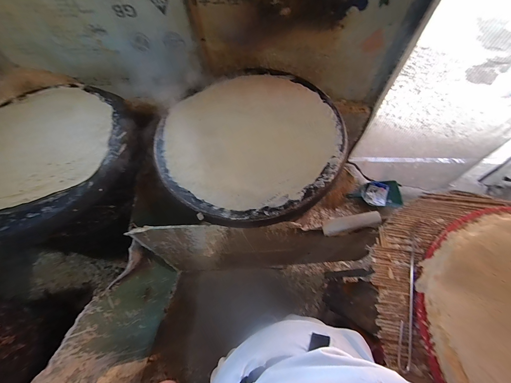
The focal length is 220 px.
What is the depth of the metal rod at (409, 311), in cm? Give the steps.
Edge pixels: (410, 251), (405, 373)
True size: about 30.6 cm
Size in the image = sqrt((410 - 405)^2 + (373 - 251)^2) = 122 px
Depth = focal length * true size / size in the image = 220 * 30.6 / 122 = 55.2 cm
